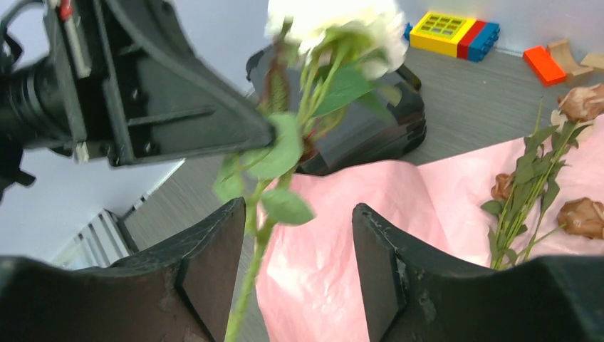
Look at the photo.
### Estimate how far the brown rose located at (580, 216) sits to the left or right of the gripper tips. Use centimetres. A rough figure will do. Answer in a sentence.
The lateral shift required before the jaws line up with the brown rose located at (580, 216) is 30 centimeters right.

### How far should I advance the hand so its fingertips are level with the brown rose located at (580, 216)? Use centimetres. A rough figure will do. Answer in a sentence.
Measured along the approach axis, the fingertips are short of the brown rose located at (580, 216) by 9 centimeters.

